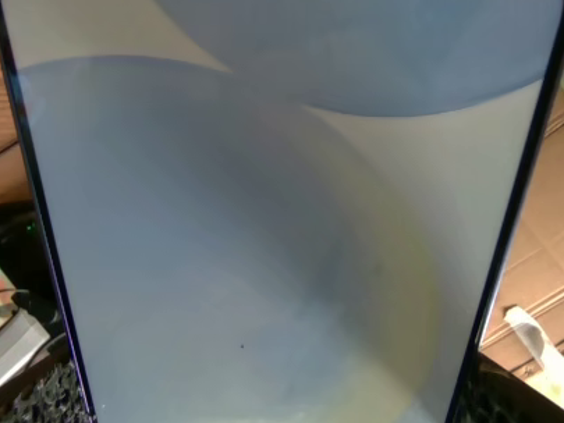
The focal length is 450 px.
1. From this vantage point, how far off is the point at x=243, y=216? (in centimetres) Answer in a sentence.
Measured from the camera, the point at x=243, y=216 is 7.6 centimetres away.
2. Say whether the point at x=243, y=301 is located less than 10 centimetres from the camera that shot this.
Yes.
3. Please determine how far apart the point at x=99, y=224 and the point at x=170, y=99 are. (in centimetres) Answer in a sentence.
Measured in 3D, the distance from the point at x=99, y=224 to the point at x=170, y=99 is 2.6 centimetres.
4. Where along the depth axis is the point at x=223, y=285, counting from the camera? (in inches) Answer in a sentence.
Seen from the camera, the point at x=223, y=285 lies at a depth of 3.2 inches.
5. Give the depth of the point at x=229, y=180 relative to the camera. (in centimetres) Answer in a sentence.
The camera sees the point at x=229, y=180 at a depth of 7.3 centimetres.
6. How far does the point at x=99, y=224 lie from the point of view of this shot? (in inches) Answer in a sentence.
The estimated depth of the point at x=99, y=224 from the camera is 3.0 inches.
